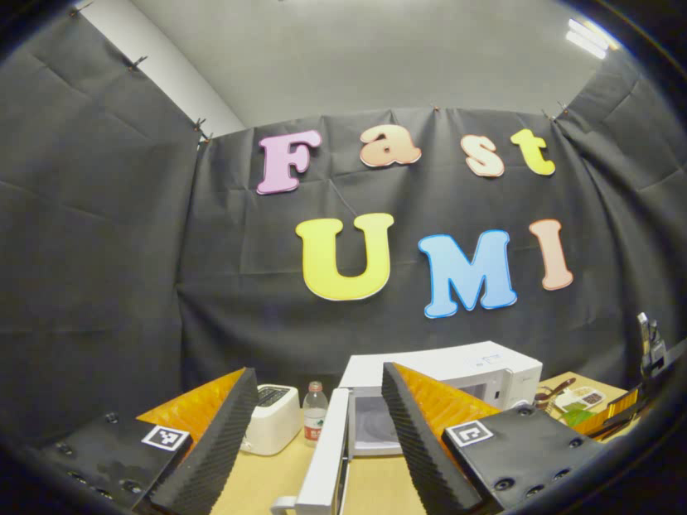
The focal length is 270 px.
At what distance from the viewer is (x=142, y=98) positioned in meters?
0.67

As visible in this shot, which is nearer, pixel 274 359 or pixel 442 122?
pixel 274 359

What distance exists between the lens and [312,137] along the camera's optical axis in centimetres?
110.5

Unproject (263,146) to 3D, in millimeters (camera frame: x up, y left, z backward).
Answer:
(611, 376, -1130)

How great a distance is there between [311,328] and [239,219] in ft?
1.84

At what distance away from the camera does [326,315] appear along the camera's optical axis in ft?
2.86

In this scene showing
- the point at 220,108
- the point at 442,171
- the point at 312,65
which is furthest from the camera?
the point at 220,108

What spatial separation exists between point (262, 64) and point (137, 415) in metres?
2.87

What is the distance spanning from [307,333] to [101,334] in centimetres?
68.6

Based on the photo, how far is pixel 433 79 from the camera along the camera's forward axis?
184.0 cm

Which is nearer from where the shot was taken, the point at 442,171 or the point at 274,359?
the point at 274,359

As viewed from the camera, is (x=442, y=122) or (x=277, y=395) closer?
(x=277, y=395)

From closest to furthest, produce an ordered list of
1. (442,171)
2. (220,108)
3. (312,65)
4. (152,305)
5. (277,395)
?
(277,395) < (152,305) < (442,171) < (312,65) < (220,108)

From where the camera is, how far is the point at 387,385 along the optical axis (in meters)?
0.13

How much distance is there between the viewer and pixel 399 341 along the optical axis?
83.7 cm

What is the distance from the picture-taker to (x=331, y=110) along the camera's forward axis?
7.804ft

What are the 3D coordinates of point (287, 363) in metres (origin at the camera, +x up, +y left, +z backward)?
(-0.420, 0.184, -0.841)

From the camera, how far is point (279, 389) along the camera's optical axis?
2.146ft

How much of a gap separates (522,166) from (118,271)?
170.2 cm

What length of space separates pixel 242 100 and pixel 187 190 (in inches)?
74.54

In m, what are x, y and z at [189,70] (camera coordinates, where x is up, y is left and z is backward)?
(1.888, 1.304, -1.468)

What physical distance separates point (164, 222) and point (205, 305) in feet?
1.36

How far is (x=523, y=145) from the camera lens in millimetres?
1005
